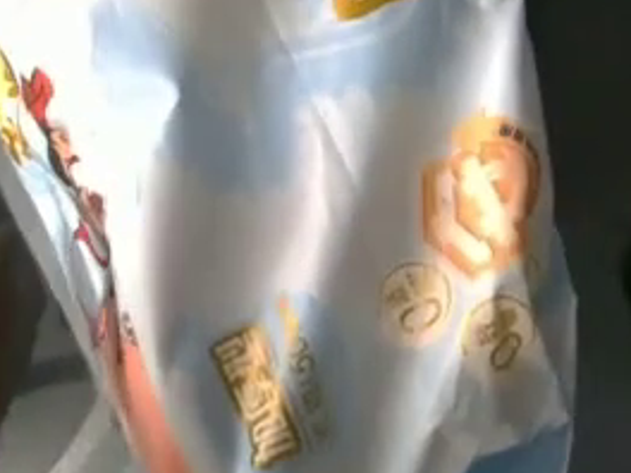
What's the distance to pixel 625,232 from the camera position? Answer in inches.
Its depth is about 9.1 inches.
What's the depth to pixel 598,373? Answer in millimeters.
Close to 226 millimeters.
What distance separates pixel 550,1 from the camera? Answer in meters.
Maybe 0.234 meters.
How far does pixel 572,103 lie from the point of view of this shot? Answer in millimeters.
233 millimeters or so.
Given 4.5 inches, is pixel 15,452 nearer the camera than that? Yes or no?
no
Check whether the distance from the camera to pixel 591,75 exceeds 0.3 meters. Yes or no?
no
